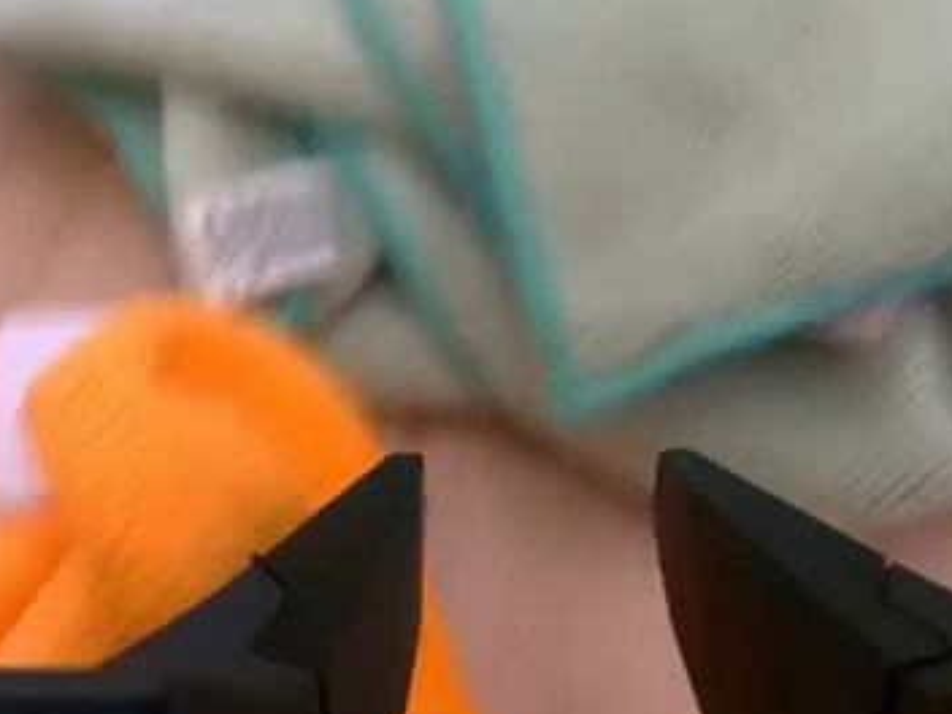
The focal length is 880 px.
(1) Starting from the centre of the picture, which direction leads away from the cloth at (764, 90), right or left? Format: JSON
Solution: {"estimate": "left"}
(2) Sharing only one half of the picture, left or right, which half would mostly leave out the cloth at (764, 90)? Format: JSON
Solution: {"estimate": "left"}
